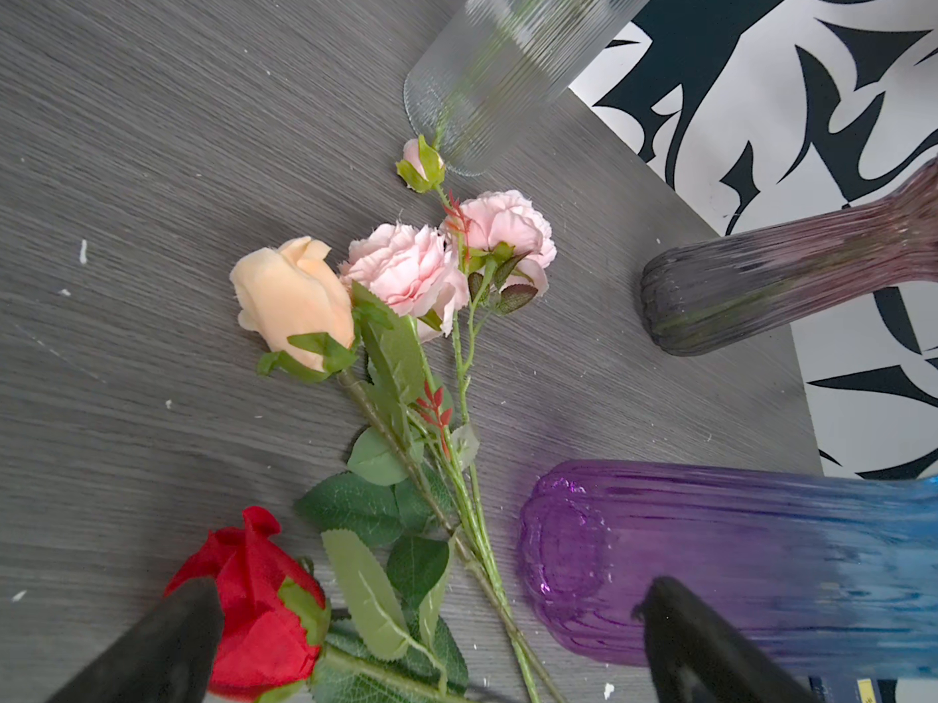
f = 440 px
(1) Is the vase at [730, 288] closer to the right or left edge of the photo?
Solution: right
(2) Which would a lidar pulse from the camera bounce back from later: the vase at [730, 288] or the stem at [340, 658]?
Solution: the vase
(3) If you spun the picture half a turn, which of the stem at [340, 658] or the vase at [730, 288] would sit lower in the frame?
Solution: the vase
(4) If paper is unrolled rightward across the image from beyond both, which of the stem at [340, 658] or the vase at [730, 288] vanishes under it first?
Solution: the stem
